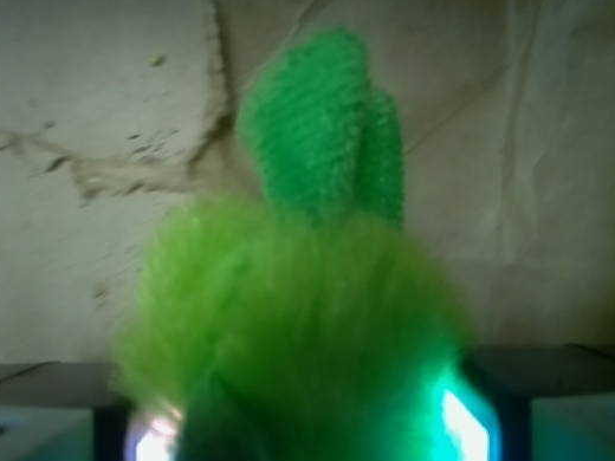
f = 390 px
depth to the surface at column 30, row 279 (inches): 2.7
the surface at column 510, row 208 camera depth (inches): 2.9
the surface at column 19, row 118 to the surface at column 31, row 280 straight line (inches): 1.2
the surface at column 19, row 118 distance from viewpoint (inches): 2.7
distance from camera to the surface at column 31, row 280 (inches): 2.7
sensor-to-surface at column 99, row 71 distance (inches): 2.7
the surface at column 185, row 88 camera range (inches): 2.8
